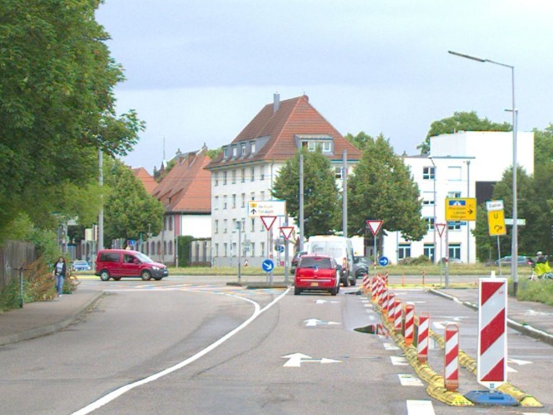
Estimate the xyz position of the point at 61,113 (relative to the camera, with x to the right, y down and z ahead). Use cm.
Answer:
(-394, -171, 3967)

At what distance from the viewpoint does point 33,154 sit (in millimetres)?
41192

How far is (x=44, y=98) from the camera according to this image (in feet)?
125

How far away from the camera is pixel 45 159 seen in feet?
136

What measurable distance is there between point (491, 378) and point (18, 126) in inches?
670

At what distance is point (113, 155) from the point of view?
168ft

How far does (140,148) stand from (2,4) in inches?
593

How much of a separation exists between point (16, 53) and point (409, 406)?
18.3 m

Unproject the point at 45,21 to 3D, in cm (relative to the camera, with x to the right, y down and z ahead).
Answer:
(-401, -321, 3756)

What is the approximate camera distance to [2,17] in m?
37.5

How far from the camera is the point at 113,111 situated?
44603 millimetres

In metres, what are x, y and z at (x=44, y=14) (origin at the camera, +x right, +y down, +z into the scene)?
(-4.02, -3.32, 37.48)

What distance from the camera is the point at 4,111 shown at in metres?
38.7

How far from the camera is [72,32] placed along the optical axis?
37730 mm

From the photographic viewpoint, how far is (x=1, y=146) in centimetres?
3778

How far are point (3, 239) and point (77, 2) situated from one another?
19.2 meters
